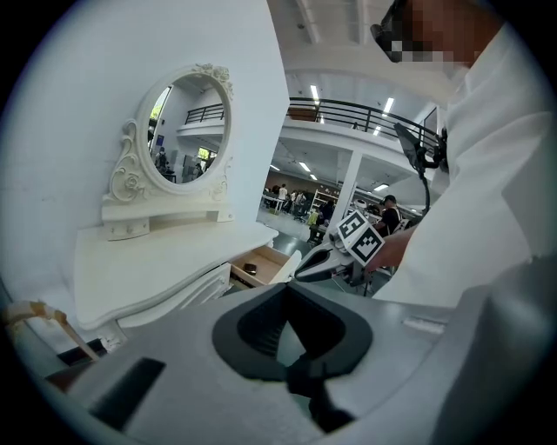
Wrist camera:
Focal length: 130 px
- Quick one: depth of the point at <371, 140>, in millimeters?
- 2552mm
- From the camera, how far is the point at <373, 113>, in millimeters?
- 2418mm
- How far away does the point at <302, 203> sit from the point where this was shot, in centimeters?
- 559.0cm
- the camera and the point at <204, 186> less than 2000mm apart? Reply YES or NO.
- YES
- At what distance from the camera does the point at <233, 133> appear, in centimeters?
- 76.9cm
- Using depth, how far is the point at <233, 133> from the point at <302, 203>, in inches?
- 195.9in
